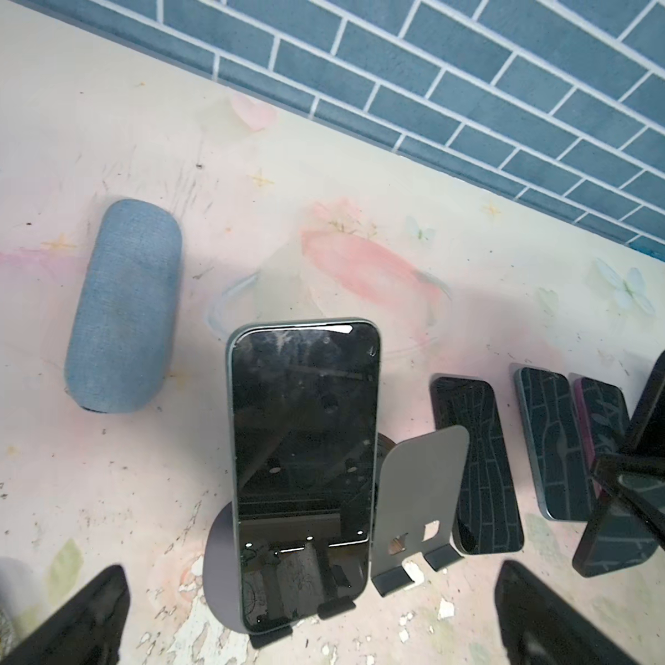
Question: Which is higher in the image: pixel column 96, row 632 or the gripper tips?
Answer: The gripper tips.

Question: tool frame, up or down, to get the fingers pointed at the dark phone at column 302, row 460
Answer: Down.

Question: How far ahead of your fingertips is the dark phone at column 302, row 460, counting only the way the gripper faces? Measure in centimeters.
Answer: Approx. 7.3 cm.

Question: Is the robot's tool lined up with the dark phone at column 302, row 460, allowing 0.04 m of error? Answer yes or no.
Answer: Yes.

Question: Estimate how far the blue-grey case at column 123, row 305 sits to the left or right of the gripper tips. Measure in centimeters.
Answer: Left by 12.6 cm.

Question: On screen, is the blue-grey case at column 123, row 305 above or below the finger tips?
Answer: Above.

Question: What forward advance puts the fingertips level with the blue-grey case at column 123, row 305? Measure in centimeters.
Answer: Approx. 18.9 cm.

